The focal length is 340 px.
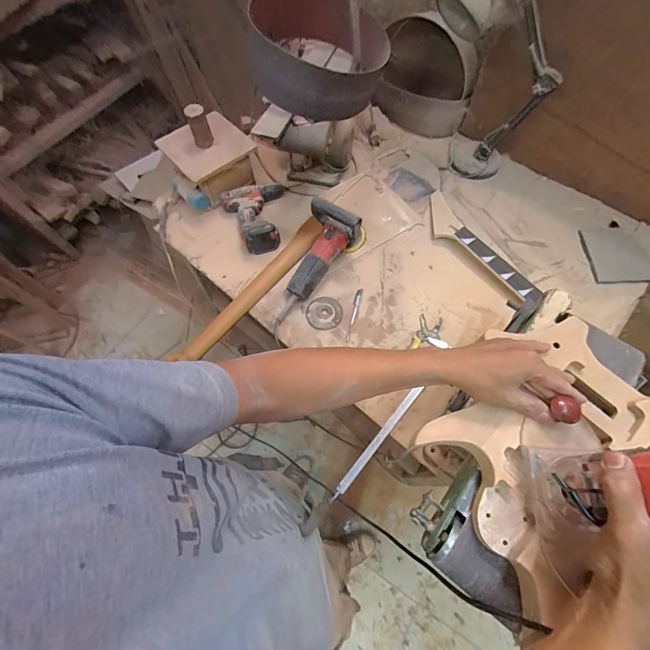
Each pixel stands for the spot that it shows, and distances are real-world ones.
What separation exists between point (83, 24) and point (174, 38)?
38.0 cm

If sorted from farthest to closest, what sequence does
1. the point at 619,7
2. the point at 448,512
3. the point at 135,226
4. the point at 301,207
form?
the point at 135,226 → the point at 301,207 → the point at 619,7 → the point at 448,512

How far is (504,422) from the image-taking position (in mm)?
407

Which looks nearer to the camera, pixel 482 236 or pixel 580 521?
pixel 580 521

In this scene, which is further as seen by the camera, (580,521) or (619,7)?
(619,7)

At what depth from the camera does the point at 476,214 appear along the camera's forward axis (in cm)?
91.9

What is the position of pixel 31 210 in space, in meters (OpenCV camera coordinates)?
(-1.242, -0.484, 1.420)

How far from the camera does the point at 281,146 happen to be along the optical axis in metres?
0.718

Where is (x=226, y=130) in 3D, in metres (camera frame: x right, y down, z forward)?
(-0.269, -0.530, 0.914)

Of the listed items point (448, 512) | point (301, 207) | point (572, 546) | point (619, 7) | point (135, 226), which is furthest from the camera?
point (135, 226)

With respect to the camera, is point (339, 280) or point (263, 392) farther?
point (339, 280)

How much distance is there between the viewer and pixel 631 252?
0.853m

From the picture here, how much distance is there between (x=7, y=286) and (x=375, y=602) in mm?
1716

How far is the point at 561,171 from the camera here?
944 mm

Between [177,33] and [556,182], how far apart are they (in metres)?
1.651

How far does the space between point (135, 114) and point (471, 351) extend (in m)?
2.328

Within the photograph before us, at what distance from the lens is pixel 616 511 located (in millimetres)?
258

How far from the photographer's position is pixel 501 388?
15.05 inches

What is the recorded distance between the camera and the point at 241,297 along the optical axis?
823mm

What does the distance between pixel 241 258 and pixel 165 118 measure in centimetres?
158.3

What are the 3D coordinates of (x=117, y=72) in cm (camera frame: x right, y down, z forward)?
(-90.8, -110.8, 146.8)

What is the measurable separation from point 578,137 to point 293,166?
0.744m

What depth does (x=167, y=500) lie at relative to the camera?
0.243 metres
